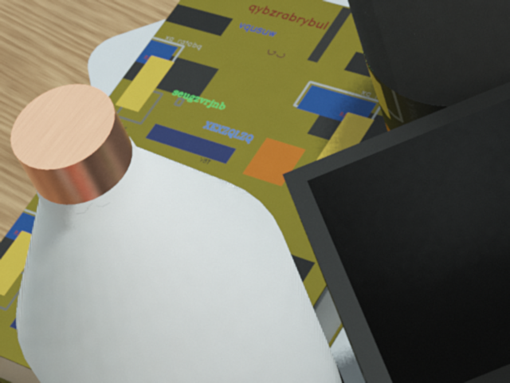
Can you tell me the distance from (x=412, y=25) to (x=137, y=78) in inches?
11.08

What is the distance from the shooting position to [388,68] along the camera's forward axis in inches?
24.58

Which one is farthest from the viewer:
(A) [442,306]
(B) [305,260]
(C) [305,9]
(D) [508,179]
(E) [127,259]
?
(C) [305,9]

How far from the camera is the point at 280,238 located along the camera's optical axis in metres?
0.504

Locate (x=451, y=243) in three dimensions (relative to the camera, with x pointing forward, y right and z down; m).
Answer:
(0.651, 0.078, 0.021)

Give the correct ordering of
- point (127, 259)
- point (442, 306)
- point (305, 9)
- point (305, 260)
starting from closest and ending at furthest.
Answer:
point (127, 259)
point (442, 306)
point (305, 260)
point (305, 9)

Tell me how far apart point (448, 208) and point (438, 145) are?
0.037 metres

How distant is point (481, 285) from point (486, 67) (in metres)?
0.111

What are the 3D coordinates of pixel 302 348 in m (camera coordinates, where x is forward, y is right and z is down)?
(0.511, 0.015, 0.049)

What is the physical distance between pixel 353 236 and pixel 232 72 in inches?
8.77

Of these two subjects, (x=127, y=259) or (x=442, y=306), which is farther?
(x=442, y=306)

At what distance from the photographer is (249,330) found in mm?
482

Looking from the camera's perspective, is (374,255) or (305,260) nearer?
(374,255)

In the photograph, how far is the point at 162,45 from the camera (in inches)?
33.79

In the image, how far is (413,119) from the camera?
641 mm

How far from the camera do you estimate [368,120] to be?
789mm

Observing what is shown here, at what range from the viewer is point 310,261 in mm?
747

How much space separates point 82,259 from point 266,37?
395mm

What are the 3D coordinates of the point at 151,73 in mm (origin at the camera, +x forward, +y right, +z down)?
(847, -54, -61)

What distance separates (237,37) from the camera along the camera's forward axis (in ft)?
2.780

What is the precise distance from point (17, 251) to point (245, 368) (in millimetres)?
333

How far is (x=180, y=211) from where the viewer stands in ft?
1.541

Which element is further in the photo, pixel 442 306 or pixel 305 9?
pixel 305 9
